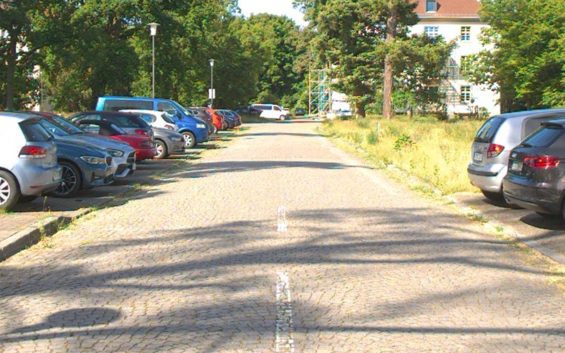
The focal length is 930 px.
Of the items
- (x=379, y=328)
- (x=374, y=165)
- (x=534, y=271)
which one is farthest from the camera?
(x=374, y=165)

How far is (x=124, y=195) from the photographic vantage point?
17.4m

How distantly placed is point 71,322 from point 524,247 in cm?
629

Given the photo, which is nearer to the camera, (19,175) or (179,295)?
(179,295)

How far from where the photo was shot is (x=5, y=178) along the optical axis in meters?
13.9

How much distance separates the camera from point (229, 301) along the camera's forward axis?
754 centimetres

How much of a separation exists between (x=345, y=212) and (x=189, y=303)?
22.4 feet

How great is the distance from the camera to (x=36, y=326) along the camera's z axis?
694cm

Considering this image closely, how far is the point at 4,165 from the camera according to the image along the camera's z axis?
13.8 m

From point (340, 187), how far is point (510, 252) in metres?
7.83

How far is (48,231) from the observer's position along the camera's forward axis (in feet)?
38.6

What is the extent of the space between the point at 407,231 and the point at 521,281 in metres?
3.28

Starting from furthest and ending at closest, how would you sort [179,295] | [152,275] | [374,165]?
[374,165]
[152,275]
[179,295]

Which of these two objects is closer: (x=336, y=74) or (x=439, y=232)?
(x=439, y=232)

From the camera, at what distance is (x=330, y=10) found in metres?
75.0

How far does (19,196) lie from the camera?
1393 cm

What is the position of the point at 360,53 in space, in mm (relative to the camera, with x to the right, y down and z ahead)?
(6657, -10015, 78884)

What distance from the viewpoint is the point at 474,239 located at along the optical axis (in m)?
11.7

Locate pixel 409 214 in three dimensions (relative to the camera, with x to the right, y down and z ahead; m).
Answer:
(1.92, 0.54, 14.23)

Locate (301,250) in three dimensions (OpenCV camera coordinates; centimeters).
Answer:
(21, 78, 1039)

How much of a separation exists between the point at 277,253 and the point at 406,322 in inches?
130

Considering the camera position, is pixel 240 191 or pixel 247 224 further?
pixel 240 191

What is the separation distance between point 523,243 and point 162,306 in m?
5.85
